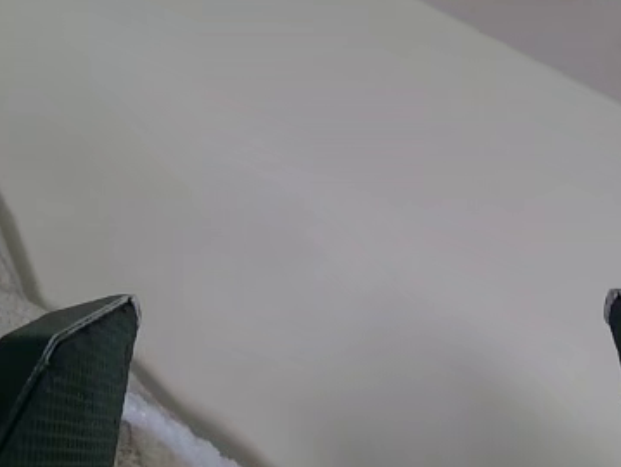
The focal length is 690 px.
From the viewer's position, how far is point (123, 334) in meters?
0.10

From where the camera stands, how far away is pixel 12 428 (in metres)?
0.06

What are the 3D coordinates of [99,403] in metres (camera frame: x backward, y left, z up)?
(-0.086, 0.027, -0.022)

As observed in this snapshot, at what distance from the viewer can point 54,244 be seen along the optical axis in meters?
0.27

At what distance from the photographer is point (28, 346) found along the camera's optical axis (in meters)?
0.07

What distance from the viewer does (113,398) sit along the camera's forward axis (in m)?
0.09

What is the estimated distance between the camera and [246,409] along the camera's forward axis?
8.79 inches

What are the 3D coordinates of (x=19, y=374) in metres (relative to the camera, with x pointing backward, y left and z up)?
(-0.069, 0.030, -0.014)

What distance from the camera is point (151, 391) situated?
219 mm

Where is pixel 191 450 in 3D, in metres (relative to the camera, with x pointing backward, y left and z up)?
(-0.196, 0.035, -0.064)

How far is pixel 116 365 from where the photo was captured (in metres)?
0.09

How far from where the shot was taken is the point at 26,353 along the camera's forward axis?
2.84 inches
